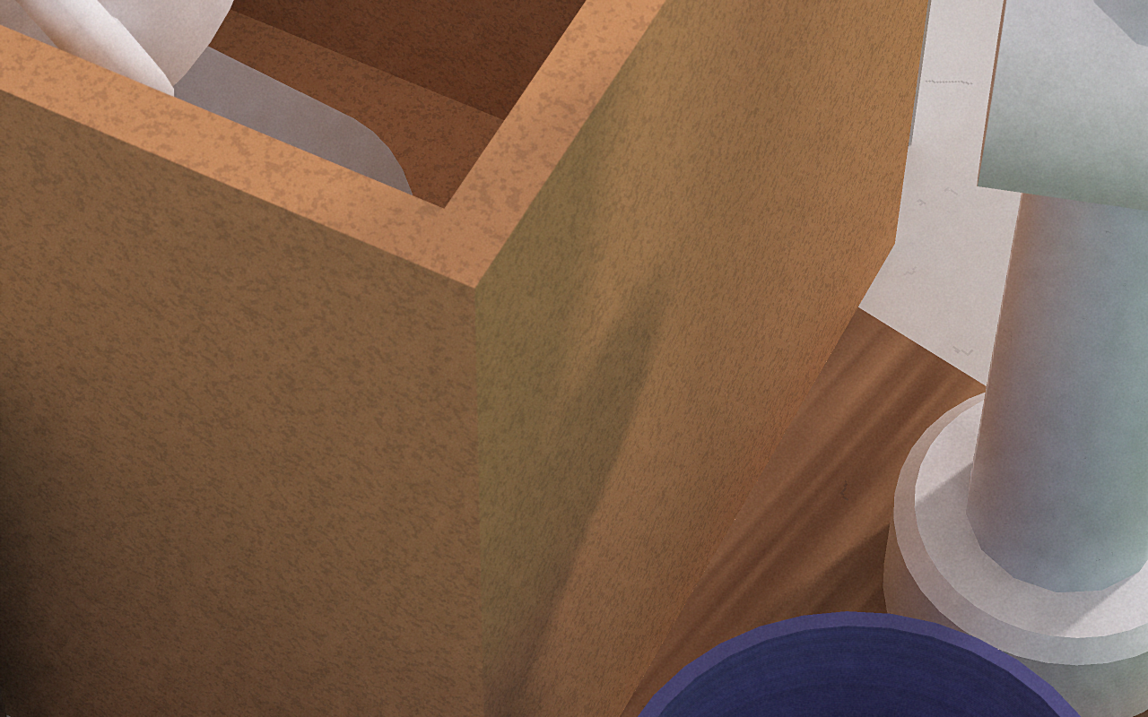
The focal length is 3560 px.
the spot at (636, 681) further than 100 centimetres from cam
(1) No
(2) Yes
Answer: (1)
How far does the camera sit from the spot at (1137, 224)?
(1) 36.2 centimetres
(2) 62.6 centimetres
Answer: (2)
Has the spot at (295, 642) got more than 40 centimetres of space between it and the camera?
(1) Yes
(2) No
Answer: (1)
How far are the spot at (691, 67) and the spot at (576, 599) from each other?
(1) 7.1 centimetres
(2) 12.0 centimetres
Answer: (2)
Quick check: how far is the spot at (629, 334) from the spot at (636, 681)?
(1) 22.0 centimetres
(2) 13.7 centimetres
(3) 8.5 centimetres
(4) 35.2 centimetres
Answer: (2)
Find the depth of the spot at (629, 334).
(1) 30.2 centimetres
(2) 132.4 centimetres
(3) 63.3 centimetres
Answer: (3)
